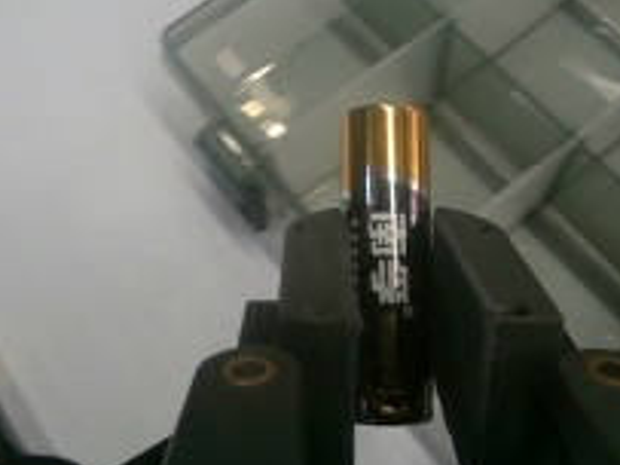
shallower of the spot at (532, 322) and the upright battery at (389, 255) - The spot at (532, 322).
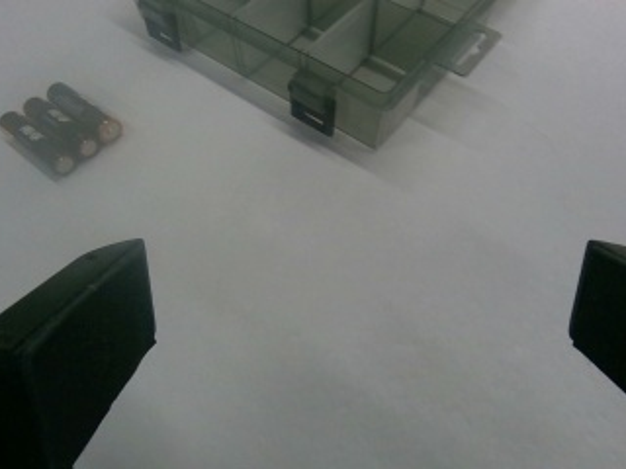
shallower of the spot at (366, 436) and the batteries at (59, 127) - The spot at (366, 436).
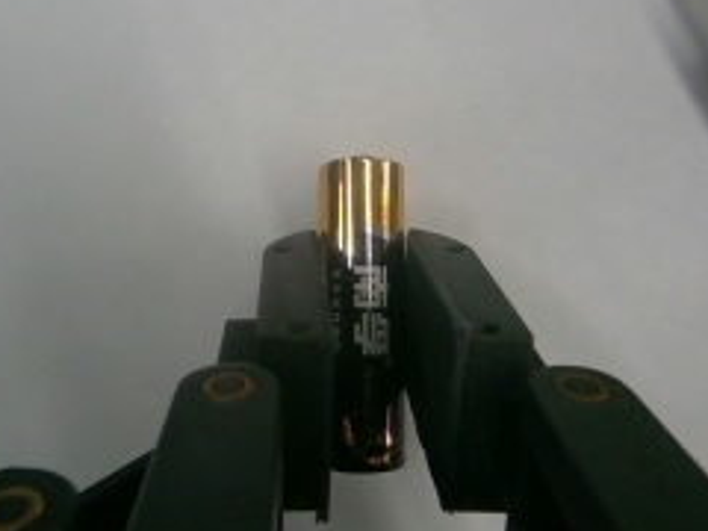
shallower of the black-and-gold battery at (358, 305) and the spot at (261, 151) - The black-and-gold battery at (358, 305).
